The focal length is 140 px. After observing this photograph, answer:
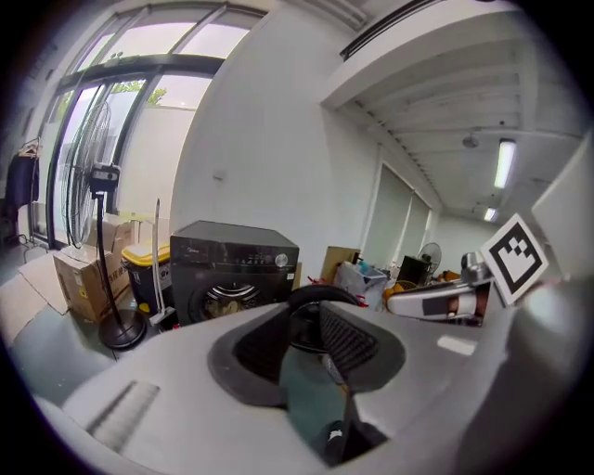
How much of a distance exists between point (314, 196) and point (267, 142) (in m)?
0.711

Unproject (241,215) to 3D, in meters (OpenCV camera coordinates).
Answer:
(-0.523, -0.196, 1.203)

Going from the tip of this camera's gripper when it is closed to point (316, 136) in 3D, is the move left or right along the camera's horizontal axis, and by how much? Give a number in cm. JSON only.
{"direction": "right", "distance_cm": 16.8}

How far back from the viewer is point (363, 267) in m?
1.834

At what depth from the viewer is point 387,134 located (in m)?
1.656

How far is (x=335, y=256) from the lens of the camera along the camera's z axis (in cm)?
177.2

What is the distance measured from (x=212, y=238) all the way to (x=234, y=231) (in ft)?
0.791

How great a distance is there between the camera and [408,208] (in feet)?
9.222

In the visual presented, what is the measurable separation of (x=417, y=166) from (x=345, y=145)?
6.542ft

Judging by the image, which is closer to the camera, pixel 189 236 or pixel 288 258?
pixel 189 236

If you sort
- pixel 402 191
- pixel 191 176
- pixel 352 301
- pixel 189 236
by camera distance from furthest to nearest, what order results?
1. pixel 402 191
2. pixel 191 176
3. pixel 352 301
4. pixel 189 236

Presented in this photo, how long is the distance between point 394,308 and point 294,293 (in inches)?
22.73

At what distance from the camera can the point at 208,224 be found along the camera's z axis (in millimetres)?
797

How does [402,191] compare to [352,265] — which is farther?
[402,191]

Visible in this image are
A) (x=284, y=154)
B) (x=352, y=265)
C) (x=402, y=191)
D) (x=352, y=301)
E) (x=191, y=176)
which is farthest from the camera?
(x=402, y=191)

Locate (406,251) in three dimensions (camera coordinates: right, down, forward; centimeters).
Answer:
(296.1, 40.5, 329.0)

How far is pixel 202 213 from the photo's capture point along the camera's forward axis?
3.462 ft

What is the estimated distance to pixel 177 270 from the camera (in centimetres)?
46.2

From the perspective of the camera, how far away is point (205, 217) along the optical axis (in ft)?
3.518

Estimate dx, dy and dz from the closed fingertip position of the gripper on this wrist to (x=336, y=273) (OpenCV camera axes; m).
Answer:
(0.485, 0.429, 1.691)

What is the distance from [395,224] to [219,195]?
317.3cm

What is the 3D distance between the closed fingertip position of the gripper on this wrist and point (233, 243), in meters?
0.512

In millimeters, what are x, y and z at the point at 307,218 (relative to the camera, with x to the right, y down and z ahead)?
(87, -203, 1492)

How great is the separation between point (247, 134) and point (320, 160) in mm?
784

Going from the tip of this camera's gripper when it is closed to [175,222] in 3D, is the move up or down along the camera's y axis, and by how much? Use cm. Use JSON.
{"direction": "up", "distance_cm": 18.3}

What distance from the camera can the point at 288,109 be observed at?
1.108 m
